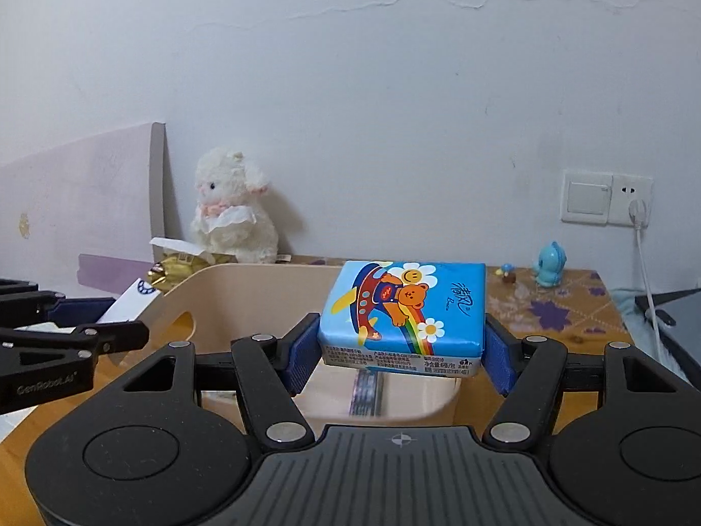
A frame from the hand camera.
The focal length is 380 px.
The blue cartoon tissue pack or the beige bin: which one is nearer the camera?
The blue cartoon tissue pack

How much jaw opening does the blue cartoon tissue pack require? A rough figure will do.
About 6 cm

